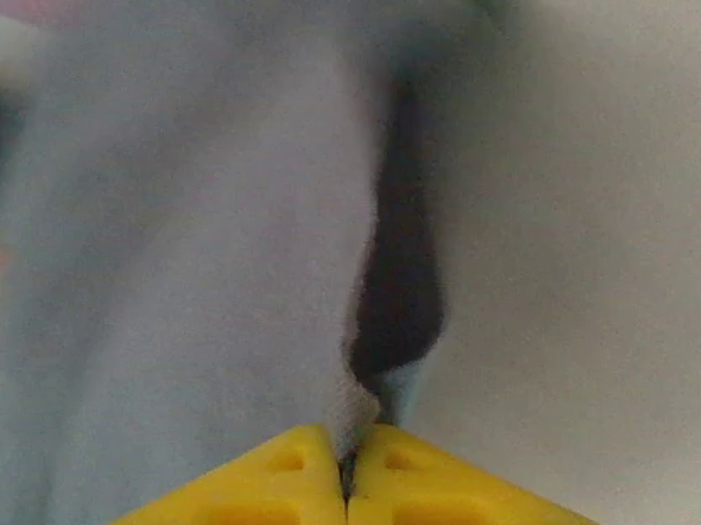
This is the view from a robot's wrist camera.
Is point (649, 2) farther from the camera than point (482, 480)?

yep

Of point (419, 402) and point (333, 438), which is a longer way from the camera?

point (419, 402)

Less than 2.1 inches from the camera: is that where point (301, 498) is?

nope

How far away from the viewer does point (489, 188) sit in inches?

about 14.7 inches

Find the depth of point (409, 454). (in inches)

about 3.3 inches

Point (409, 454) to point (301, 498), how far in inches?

about 0.6 inches

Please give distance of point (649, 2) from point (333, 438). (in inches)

about 12.0 inches

